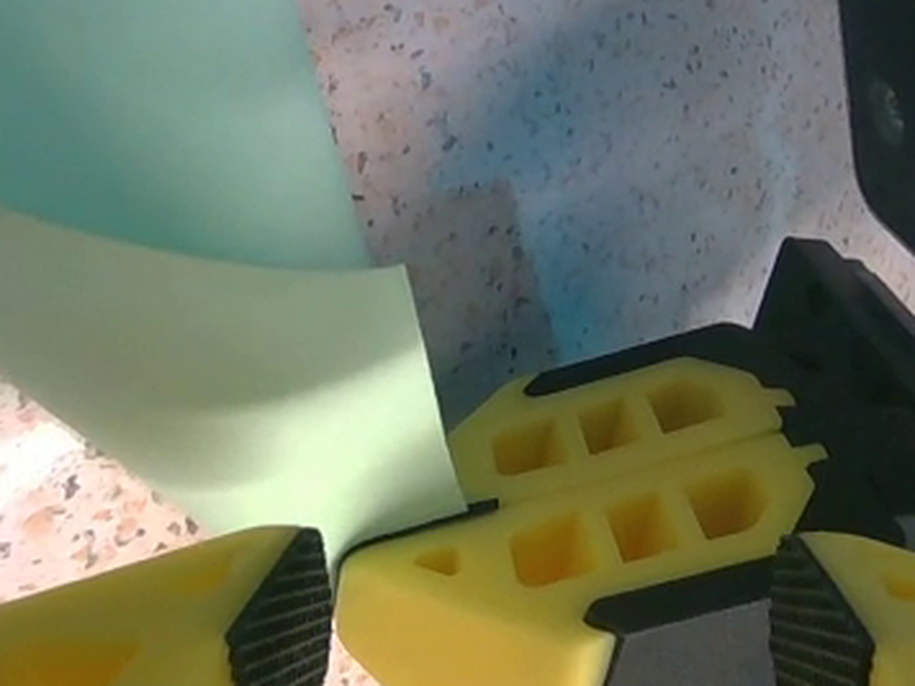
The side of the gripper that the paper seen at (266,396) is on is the left.
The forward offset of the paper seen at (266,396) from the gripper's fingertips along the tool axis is 34 millimetres.
